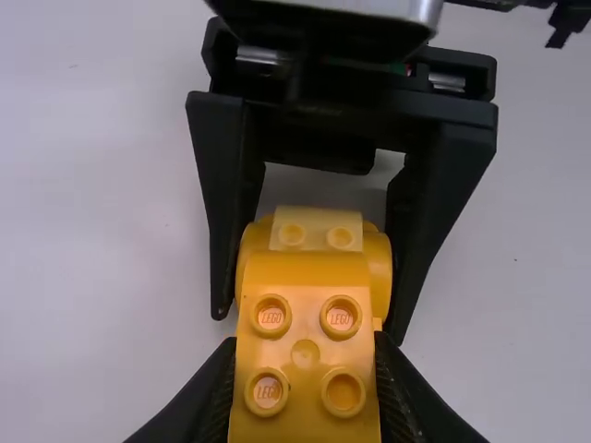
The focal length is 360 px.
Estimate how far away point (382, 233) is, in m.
0.130
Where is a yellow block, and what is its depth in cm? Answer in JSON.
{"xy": [315, 276], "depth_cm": 9.2}
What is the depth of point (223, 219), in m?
0.120
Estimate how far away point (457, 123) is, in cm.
11.0
